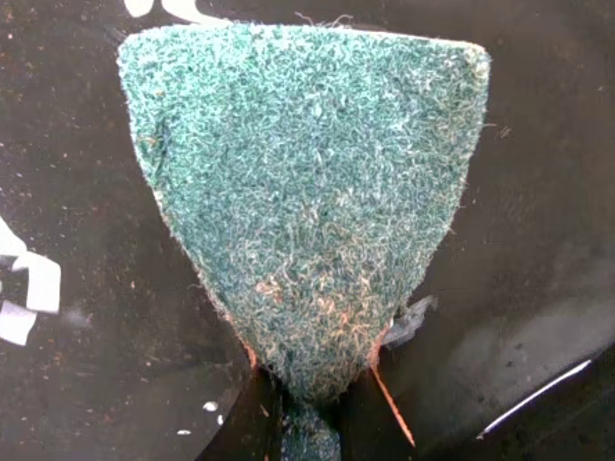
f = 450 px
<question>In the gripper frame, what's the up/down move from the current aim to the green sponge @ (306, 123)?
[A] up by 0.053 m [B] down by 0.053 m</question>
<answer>A</answer>
